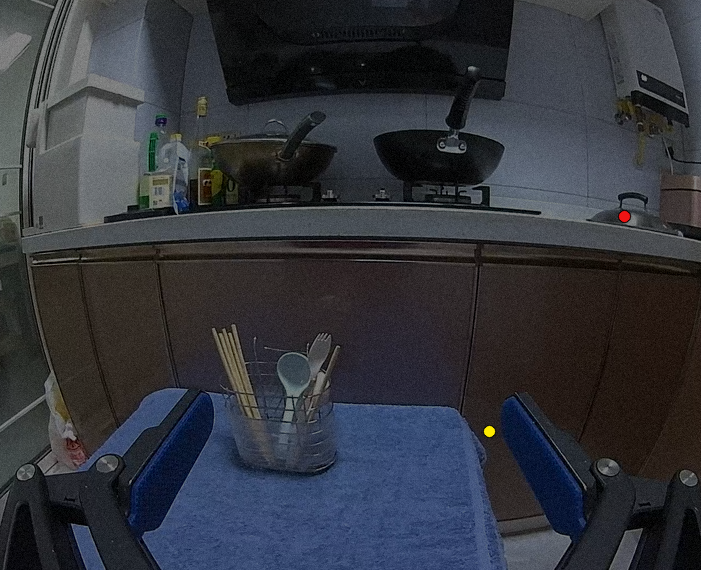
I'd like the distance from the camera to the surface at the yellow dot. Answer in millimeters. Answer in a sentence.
The z-distance from the camera to the surface at the yellow dot is 561 millimeters.
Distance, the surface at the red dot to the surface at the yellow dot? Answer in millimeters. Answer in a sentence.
The straight-line distance between the surface at the red dot and the surface at the yellow dot is 692 millimeters.
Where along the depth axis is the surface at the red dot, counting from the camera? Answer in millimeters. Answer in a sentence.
The surface at the red dot sits 691 millimeters from the camera.
